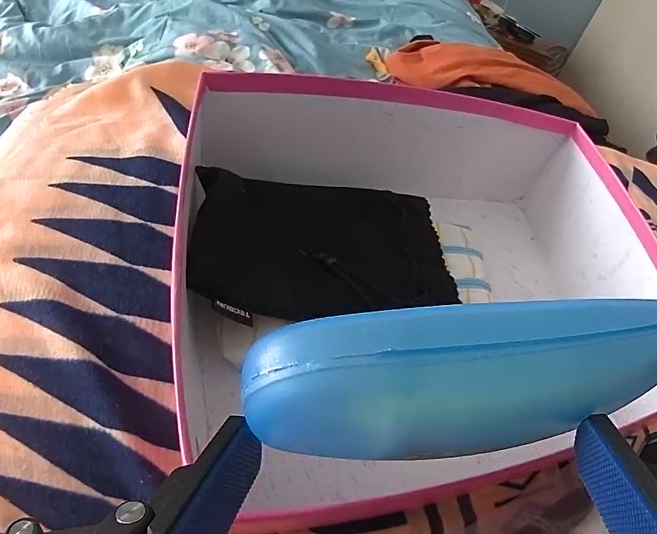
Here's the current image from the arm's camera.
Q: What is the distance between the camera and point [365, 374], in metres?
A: 0.084 m
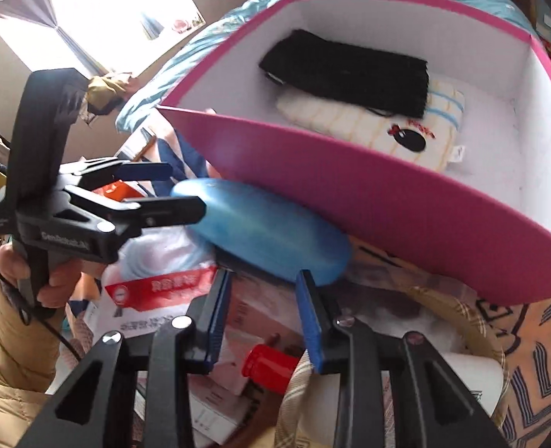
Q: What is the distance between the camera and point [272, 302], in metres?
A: 0.149 m
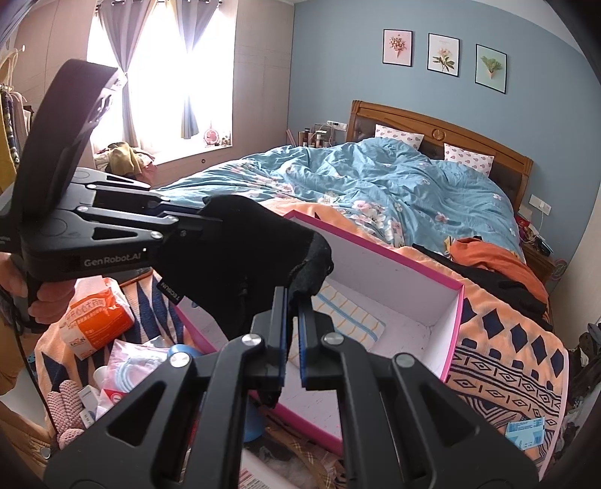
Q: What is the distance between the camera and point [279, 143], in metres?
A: 2.796 m
